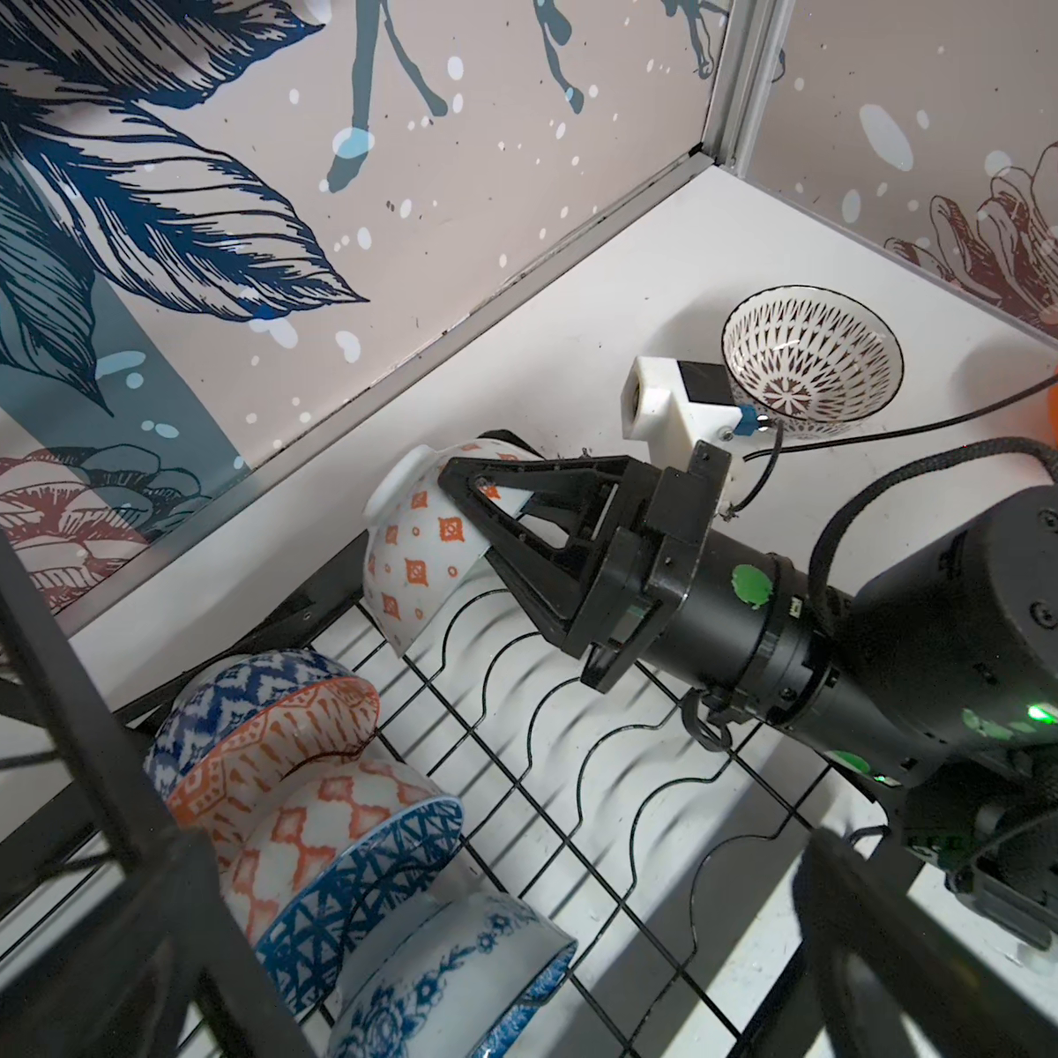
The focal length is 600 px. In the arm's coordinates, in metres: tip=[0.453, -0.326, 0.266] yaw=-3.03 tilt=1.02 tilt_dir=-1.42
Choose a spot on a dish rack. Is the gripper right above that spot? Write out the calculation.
Dish rack: pixel (75, 949)
Going straight down, the gripper lands at: (523, 894)
Offset right in the picture ≈ -0.047 m
Offset up in the picture ≈ -0.010 m
Picture right, in the arm's axes = (cos(yaw), sin(yaw)) = (cos(-3.03), sin(-3.03)) = (-0.994, -0.111)
Picture up, in the arm's axes = (-sin(yaw), cos(yaw)) = (0.111, -0.994)
Move = offset right × picture right + offset up × picture up = -0.047 × (-0.994, -0.111) + (-0.010) × (0.111, -0.994) = (0.046, 0.015) m
New position = tip + move = (0.453, -0.326) + (0.046, 0.015) = (0.499, -0.311) m
Length of the move = √(0.046² + 0.015²) = 0.048 m
Lined up (within 0.02 m)? 0.048 ≥ 0.02, so no
